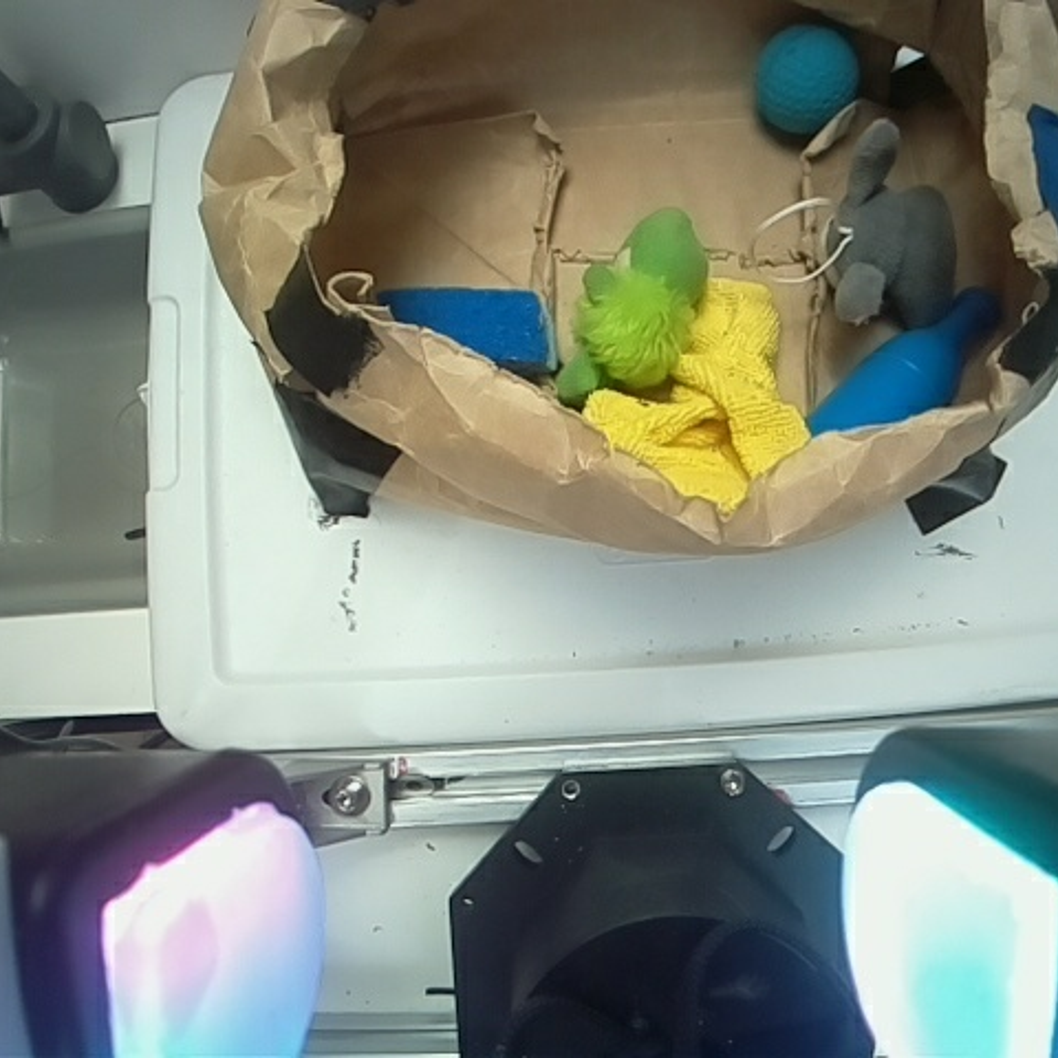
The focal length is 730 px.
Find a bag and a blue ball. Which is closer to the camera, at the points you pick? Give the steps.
Bag: pixel (459, 433), depth ≈ 17.3 cm
Blue ball: pixel (807, 82), depth ≈ 26.4 cm
Depths: 17.3 < 26.4
Answer: bag
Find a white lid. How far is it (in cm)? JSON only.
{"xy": [655, 631], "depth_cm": 28.7}
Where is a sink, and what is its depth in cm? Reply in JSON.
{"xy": [5, 433], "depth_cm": 38.3}
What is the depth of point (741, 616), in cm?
28.6
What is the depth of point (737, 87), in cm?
29.6
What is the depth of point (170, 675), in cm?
29.7
